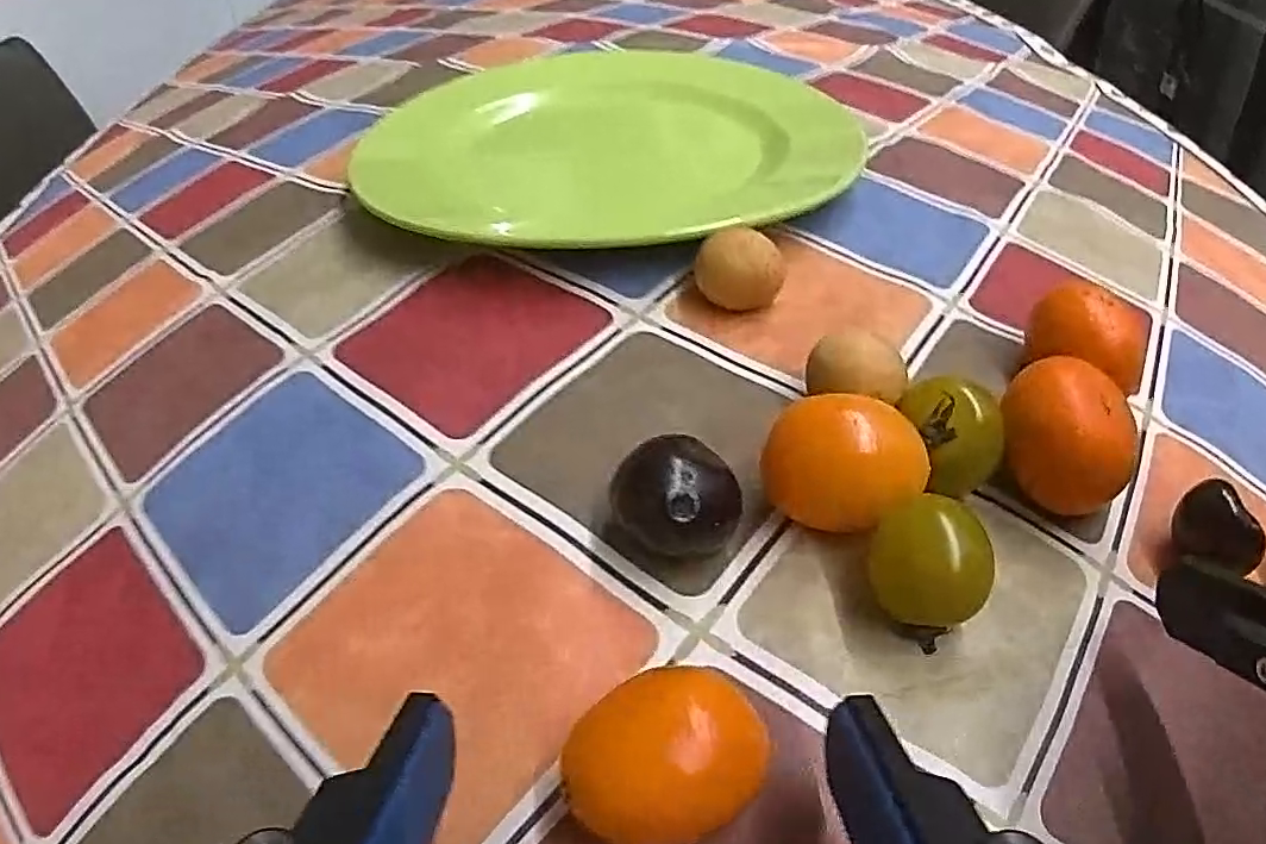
the small orange fruit located at (670, 750) vs the green plate nearer: the small orange fruit
distance from the green plate located at (603, 148) to the small orange fruit located at (670, 750): 27.2 cm
